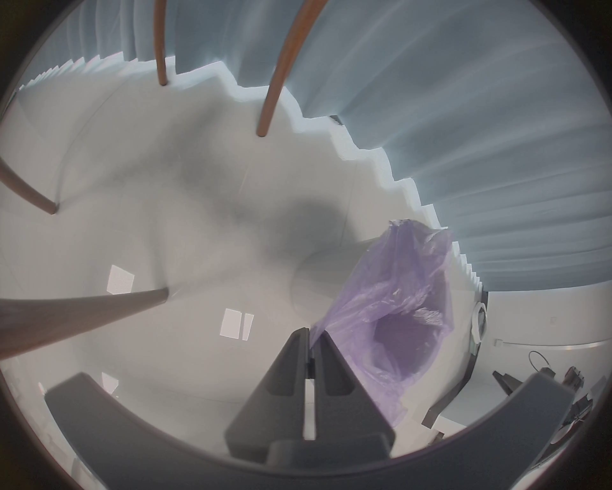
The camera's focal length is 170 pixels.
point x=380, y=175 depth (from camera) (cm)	57.8
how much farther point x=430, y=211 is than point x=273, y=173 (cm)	27.8
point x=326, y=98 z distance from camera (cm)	34.3
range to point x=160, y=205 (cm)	25.4
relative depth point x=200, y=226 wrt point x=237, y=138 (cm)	-4.9
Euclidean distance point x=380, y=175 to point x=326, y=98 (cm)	35.0
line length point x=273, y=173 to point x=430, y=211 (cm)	71.8
